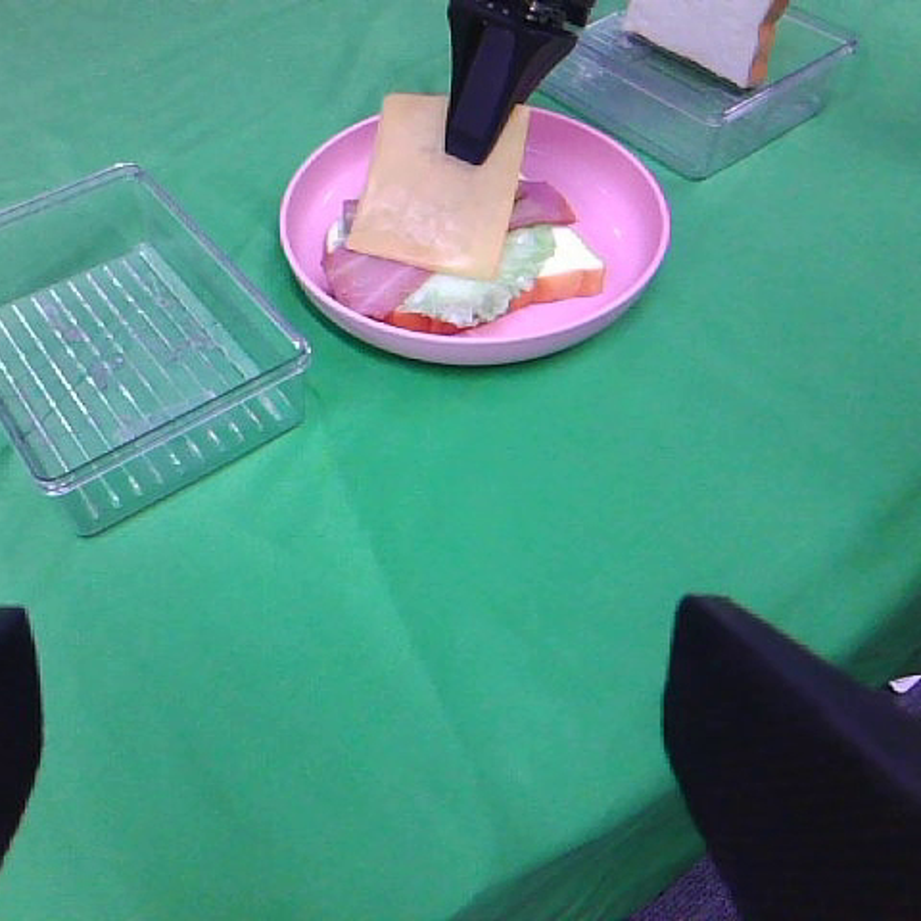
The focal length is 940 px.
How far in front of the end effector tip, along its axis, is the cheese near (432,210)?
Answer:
Around 393 millimeters forward.
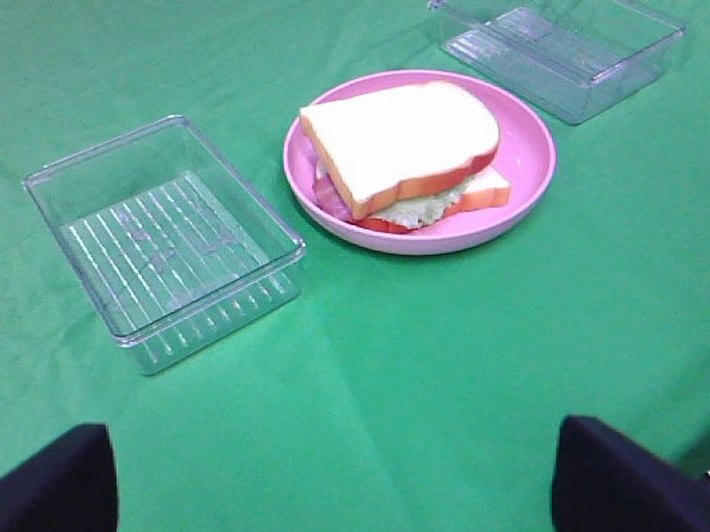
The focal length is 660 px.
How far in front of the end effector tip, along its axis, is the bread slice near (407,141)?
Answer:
Around 394 millimeters forward.
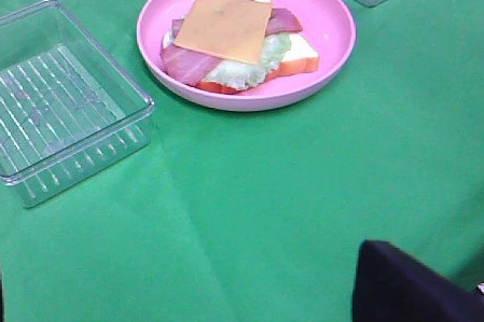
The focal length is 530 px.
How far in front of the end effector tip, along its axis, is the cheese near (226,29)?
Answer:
Around 413 millimeters forward.
